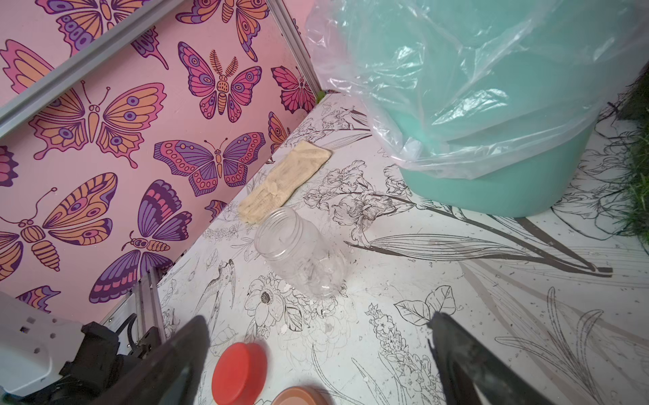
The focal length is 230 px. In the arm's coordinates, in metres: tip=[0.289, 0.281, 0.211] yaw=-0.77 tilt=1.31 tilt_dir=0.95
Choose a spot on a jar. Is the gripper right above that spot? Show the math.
Jar: pixel (303, 258)
Going straight down, the gripper lands at: (421, 400)
Gap right in the picture: about -0.077 m
Gap up in the picture: about 0.112 m
Picture right, in the arm's axes = (cos(yaw), sin(yaw)) = (cos(-0.77), sin(-0.77)) = (0.718, -0.696)
Picture up, in the arm's axes = (-sin(yaw), cos(yaw)) = (0.696, 0.718)
Move = gap right * picture right + gap up * picture up = -0.077 * (0.718, -0.696) + 0.112 * (0.696, 0.718) = (0.023, 0.134) m
New position = tip + move = (0.289, 0.281) + (0.023, 0.134) = (0.312, 0.415) m
Distance to move = sqrt(0.023^2 + 0.134^2) = 0.136 m
Lined up (within 0.02 m)? 0.136 >= 0.02, so no
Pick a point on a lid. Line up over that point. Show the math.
Lid: pixel (240, 370)
Going straight down, the gripper lands at: (421, 400)
Gap right in the picture: about -0.209 m
Gap up in the picture: about 0.035 m
Picture right, in the arm's axes = (cos(yaw), sin(yaw)) = (cos(-0.77), sin(-0.77)) = (0.718, -0.696)
Picture up, in the arm's axes = (-sin(yaw), cos(yaw)) = (0.696, 0.718)
Move = gap right * picture right + gap up * picture up = -0.209 * (0.718, -0.696) + 0.035 * (0.696, 0.718) = (-0.126, 0.171) m
New position = tip + move = (0.289, 0.281) + (-0.126, 0.171) = (0.163, 0.452) m
Distance to move = sqrt((-0.126)^2 + 0.171^2) = 0.212 m
Already lined up (within 0.02 m)? 0.212 >= 0.02, so no
